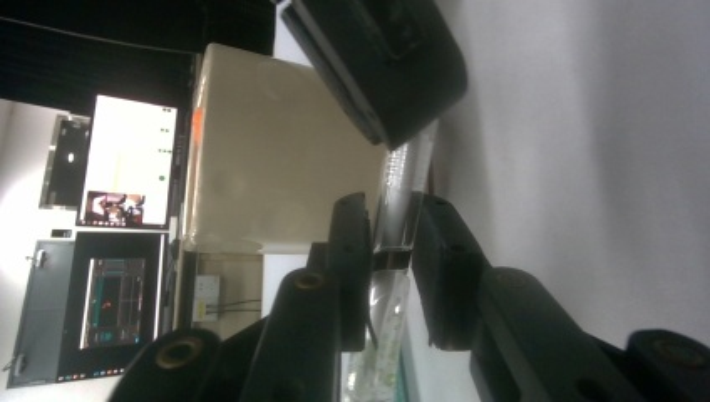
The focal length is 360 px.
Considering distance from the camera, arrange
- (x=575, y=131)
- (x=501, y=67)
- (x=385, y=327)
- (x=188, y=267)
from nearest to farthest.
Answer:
(x=385, y=327) → (x=575, y=131) → (x=501, y=67) → (x=188, y=267)

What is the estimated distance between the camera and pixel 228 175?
13.0 cm

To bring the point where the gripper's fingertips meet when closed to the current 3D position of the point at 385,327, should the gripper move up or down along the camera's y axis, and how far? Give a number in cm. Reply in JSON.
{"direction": "down", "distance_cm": 2.4}

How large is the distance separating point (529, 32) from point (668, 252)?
0.300 feet

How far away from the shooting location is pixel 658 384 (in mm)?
48

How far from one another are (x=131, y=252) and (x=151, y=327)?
1.162ft

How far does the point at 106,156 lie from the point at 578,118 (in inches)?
77.62

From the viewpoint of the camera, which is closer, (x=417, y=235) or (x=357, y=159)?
(x=417, y=235)

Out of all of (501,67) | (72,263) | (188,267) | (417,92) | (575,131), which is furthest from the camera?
(72,263)

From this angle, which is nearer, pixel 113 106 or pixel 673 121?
pixel 673 121

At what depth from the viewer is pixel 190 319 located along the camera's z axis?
4.271ft

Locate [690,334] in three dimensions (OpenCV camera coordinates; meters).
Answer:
(0.084, 0.033, 0.089)

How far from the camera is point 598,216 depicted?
111 millimetres

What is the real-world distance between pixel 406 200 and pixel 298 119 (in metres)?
0.079

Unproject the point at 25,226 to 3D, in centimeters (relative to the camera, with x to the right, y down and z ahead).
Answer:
(-274.3, 22.3, 300.9)

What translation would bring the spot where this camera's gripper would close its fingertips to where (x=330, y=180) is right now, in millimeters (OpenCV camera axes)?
(-20, -15, 35)

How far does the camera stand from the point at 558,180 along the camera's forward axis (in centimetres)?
12.4

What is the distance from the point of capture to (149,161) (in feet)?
5.681

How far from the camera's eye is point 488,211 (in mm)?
149

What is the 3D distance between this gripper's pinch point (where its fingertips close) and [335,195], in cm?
4.0

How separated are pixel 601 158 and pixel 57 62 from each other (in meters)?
2.258

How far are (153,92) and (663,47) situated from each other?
2129mm

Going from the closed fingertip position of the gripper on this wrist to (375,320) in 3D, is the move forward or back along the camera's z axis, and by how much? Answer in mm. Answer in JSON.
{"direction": "back", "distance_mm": 25}

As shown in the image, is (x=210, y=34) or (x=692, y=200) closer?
(x=692, y=200)

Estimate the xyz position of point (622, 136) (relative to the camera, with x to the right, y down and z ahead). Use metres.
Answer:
(0.080, -0.019, 0.107)

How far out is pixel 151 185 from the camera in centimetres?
172.3

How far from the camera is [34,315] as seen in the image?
2.919 m
